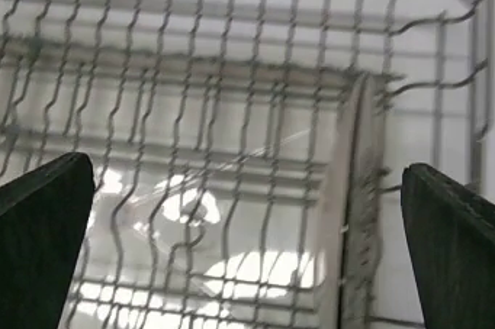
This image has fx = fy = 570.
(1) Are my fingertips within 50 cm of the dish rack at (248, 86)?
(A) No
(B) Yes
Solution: B
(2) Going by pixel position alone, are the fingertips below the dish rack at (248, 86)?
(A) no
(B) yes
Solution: B
